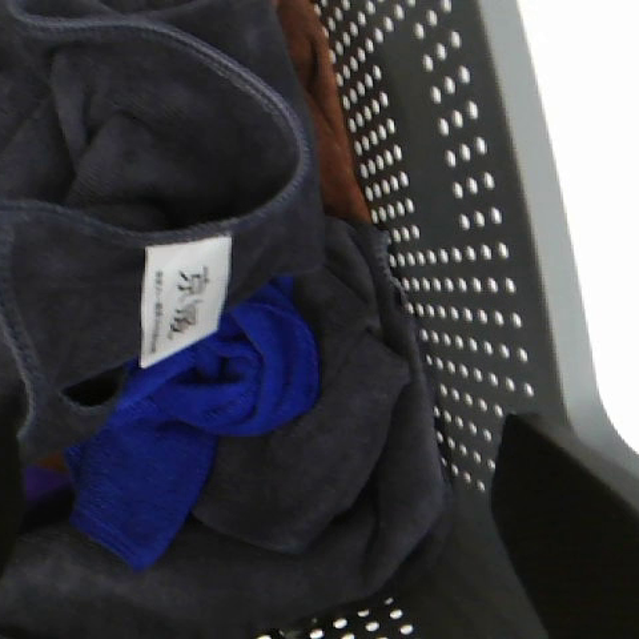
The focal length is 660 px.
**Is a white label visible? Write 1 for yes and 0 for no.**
1

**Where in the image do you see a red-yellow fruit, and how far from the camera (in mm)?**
I can't find the red-yellow fruit in this picture.

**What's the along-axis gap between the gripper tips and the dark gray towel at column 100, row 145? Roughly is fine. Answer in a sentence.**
The dark gray towel at column 100, row 145 lies ahead of the gripper tips, along the gripper axis, by 107 millimeters.

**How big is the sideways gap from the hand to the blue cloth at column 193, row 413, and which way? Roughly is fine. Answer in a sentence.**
The left/right displacement of the blue cloth at column 193, row 413 relative to the tool tip is 23 millimeters left.

